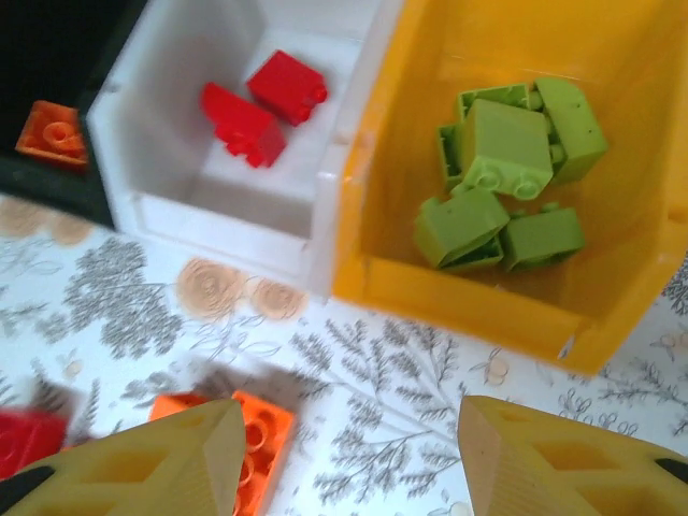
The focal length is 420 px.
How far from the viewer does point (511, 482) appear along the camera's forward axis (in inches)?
2.62

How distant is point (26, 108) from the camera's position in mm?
265

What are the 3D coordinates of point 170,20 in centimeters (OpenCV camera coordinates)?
(-8.6, -11.5, 20.2)

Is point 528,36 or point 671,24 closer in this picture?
point 671,24

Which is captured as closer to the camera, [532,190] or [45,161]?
[532,190]

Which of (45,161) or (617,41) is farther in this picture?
(45,161)

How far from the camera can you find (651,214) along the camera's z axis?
0.479 feet

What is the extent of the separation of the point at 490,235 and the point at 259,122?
0.441 ft

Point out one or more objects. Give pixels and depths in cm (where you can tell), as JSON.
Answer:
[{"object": "orange-yellow bin", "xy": [462, 301], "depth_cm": 17.8}, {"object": "white bin", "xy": [226, 211]}]

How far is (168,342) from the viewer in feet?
0.771

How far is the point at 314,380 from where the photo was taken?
0.717 feet

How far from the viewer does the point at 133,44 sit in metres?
0.193

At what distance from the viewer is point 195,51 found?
0.733 ft

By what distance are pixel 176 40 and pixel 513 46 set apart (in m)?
0.178

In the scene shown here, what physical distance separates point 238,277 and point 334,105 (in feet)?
0.396

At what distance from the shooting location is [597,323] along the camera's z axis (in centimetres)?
16.3

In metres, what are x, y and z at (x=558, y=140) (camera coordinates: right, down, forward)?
(0.103, -0.057, 0.203)

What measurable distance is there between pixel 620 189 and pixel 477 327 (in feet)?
0.272
